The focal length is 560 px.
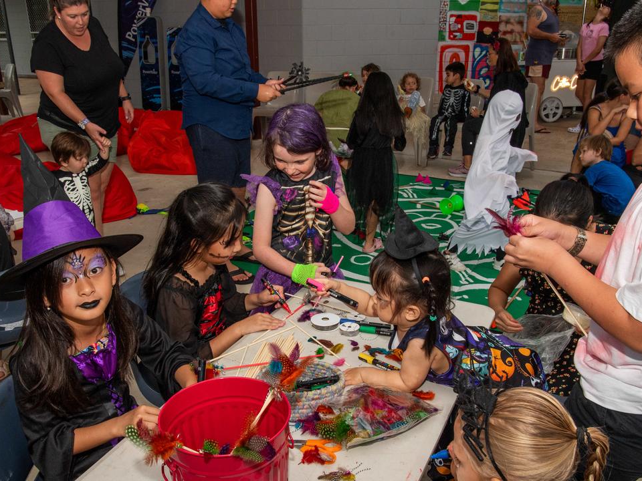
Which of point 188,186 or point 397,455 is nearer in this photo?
point 397,455

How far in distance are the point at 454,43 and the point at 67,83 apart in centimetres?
698

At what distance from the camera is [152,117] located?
7475 millimetres

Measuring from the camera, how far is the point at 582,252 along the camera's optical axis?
1.77 metres

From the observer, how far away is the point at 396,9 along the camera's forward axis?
8781mm

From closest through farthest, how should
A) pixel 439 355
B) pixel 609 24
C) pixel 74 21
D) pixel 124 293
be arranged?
pixel 439 355 < pixel 124 293 < pixel 74 21 < pixel 609 24

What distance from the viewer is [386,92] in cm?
478

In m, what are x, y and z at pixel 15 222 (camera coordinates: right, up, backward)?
(-1.90, 0.11, -3.44)

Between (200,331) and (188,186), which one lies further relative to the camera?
(188,186)

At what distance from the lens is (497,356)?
1919 millimetres

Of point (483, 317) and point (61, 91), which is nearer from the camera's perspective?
point (483, 317)

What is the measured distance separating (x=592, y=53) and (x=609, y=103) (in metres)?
3.80

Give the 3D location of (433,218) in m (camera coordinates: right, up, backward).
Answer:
(1.11, 0.22, -5.65)

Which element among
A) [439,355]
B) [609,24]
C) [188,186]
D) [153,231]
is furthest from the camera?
[609,24]

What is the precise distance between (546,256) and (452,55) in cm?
855

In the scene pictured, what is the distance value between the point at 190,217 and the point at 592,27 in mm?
8699

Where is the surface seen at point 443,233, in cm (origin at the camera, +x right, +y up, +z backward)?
(112, 6, -522)

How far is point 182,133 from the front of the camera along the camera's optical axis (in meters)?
7.42

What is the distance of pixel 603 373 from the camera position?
1.41 metres

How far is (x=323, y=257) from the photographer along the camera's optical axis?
270 cm

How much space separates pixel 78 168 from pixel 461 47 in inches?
280

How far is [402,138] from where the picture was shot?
5.14m

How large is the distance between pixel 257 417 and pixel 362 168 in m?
4.02
